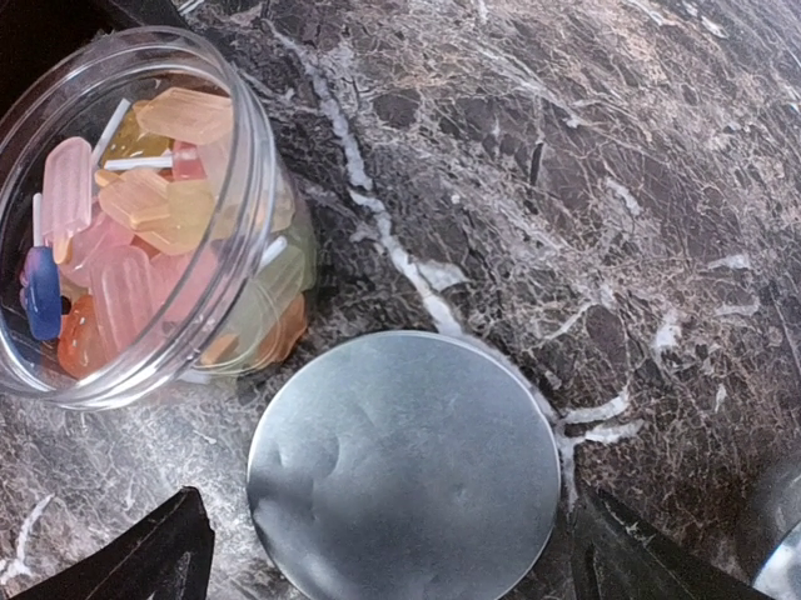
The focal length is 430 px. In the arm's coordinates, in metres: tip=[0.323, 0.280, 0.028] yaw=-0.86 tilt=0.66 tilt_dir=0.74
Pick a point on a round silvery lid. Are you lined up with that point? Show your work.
Round silvery lid: pixel (404, 463)
Spot straight below the gripper: (390, 513)
Gap right in the image ≈ 0.003 m
Gap up in the image ≈ 0.013 m
Image right, in the arm's axes = (cos(yaw), sin(yaw)) = (cos(-0.86), sin(-0.86)) = (0.652, -0.758)
Image up, in the arm's axes = (-sin(yaw), cos(yaw)) = (0.758, 0.652)
Move = gap right × image right + gap up × image up = 0.003 × (0.652, -0.758) + 0.013 × (0.758, 0.652) = (0.012, 0.006) m
New position = tip + move = (0.323, 0.280) + (0.012, 0.006) = (0.335, 0.286) m
Distance to move = √(0.012² + 0.006²) = 0.013 m
Lined up (within 0.02 m)? 0.013 < 0.02, so yes
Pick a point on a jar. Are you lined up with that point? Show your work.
Jar: pixel (240, 299)
Spot straight below the gripper: (390, 513)
Gap right in the image ≈ -0.027 m
Gap up in the image ≈ 0.048 m
Image right, in the arm's axes = (cos(yaw), sin(yaw)) = (cos(-0.86), sin(-0.86)) = (0.652, -0.758)
Image up, in the arm's axes = (-sin(yaw), cos(yaw)) = (0.758, 0.652)
Move = gap right × image right + gap up × image up = -0.027 × (0.652, -0.758) + 0.048 × (0.758, 0.652) = (0.019, 0.052) m
New position = tip + move = (0.323, 0.280) + (0.019, 0.052) = (0.342, 0.332) m
Distance to move = √(0.019² + 0.052²) = 0.055 m
Lined up (within 0.02 m)? 0.055 ≥ 0.02, so no
